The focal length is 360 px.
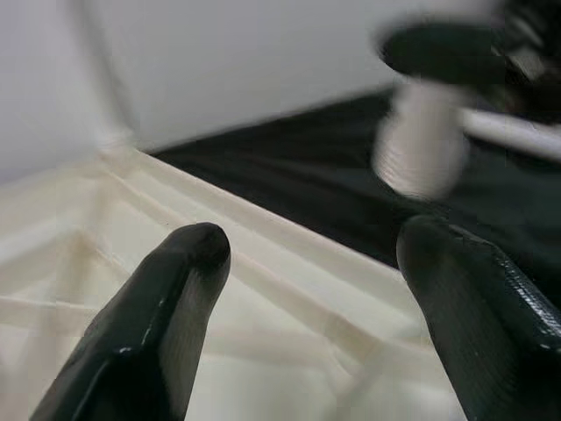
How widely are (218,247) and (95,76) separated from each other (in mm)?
478

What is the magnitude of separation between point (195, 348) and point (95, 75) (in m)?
0.50

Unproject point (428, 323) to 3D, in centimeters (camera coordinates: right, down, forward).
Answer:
(3.5, 2.7, 8.6)

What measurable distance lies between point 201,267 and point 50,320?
247mm

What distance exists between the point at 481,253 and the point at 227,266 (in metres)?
0.06

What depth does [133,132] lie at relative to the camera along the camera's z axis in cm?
50.5

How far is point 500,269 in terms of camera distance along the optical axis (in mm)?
66

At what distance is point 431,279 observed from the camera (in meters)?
0.08

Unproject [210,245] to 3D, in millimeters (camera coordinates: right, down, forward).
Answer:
(-18, 8, 86)

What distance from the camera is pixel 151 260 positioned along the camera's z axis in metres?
0.07

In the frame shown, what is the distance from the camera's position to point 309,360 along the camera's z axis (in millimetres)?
219

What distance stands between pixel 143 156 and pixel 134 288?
47.3 centimetres

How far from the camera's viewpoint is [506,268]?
66 mm

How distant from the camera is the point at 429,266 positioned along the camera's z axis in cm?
8.4

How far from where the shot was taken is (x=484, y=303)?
0.06 meters

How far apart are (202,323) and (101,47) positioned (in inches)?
19.42

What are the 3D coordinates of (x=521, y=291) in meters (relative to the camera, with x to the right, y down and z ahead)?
(0.042, 0.014, 0.061)

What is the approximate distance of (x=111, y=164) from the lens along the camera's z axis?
479mm
